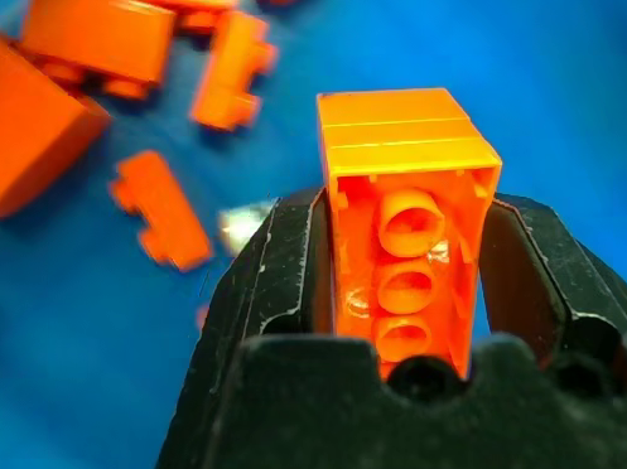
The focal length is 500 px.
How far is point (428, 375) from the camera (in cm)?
6.1
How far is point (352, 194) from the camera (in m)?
0.10
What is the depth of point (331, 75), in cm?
15.6
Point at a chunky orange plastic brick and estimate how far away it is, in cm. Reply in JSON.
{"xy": [30, 127], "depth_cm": 11.3}
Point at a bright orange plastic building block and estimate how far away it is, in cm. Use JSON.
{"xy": [148, 191], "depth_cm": 13.4}
